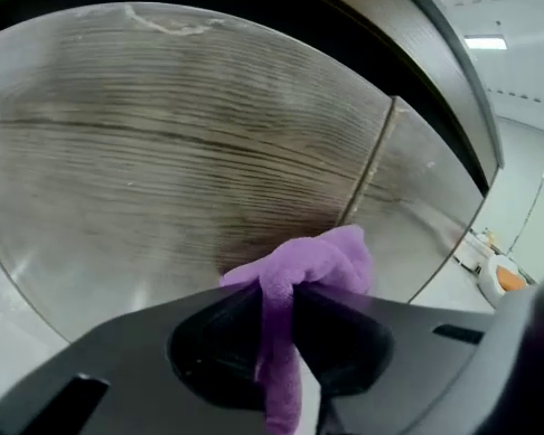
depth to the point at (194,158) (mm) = 72
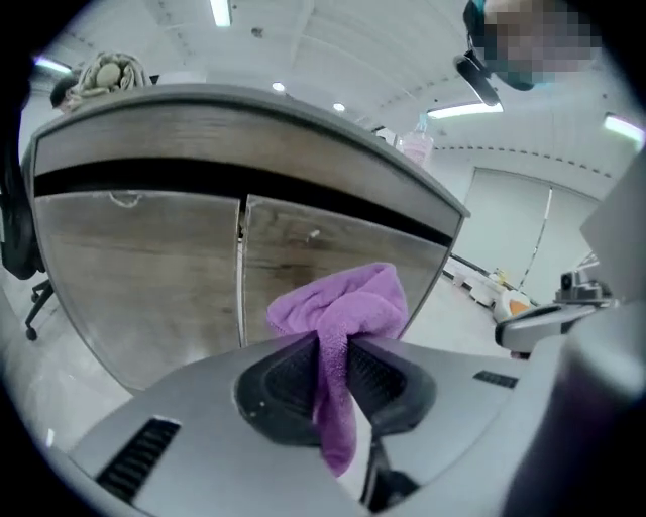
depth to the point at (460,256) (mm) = 2771
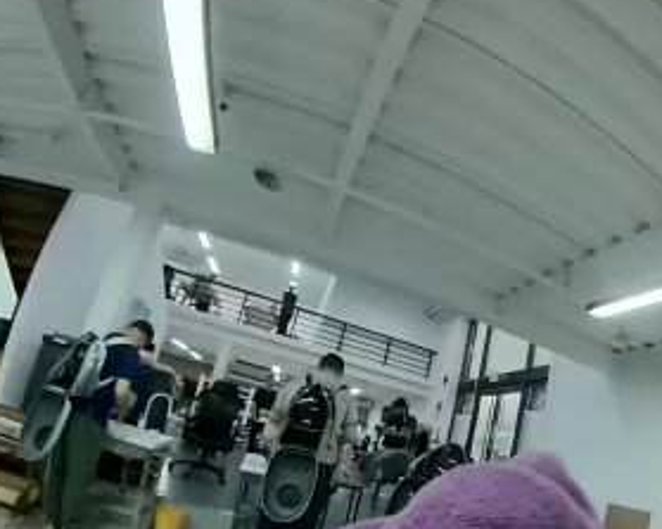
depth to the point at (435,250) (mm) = 3157
